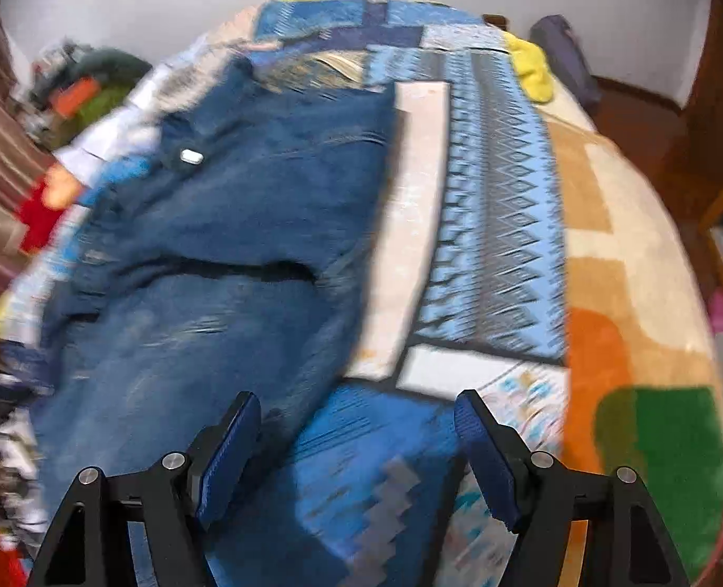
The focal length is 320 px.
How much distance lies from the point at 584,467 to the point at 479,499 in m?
0.070

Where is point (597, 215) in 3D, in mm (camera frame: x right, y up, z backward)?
(161, 56, -174)

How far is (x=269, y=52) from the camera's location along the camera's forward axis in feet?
1.722

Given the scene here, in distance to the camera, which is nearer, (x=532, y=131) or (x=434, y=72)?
(x=532, y=131)

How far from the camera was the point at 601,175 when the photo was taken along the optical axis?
18.4 centimetres

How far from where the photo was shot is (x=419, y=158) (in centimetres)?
24.2

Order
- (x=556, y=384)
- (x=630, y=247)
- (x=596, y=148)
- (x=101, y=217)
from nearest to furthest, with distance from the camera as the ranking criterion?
(x=556, y=384) → (x=630, y=247) → (x=596, y=148) → (x=101, y=217)

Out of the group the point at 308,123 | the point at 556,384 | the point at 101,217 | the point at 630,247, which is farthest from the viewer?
the point at 101,217

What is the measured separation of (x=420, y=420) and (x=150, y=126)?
0.703m

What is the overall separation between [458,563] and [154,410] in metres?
0.155

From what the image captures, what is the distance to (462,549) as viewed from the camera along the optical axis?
0.090 meters

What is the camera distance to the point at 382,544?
9.1cm

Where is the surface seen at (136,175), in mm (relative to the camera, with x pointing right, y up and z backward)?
(-383, 208, -428)

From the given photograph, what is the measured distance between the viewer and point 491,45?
12.74 inches

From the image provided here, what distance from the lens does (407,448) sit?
0.379ft

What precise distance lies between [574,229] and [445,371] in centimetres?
12.9

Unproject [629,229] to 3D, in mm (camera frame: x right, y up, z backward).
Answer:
(190, 48, -167)

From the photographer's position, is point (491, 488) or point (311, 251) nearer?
point (491, 488)

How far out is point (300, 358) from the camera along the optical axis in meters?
0.150

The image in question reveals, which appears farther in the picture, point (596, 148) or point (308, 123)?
point (308, 123)

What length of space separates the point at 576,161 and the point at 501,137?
2.47 inches

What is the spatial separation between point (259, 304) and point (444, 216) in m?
0.133

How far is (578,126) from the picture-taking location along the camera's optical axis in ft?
1.077
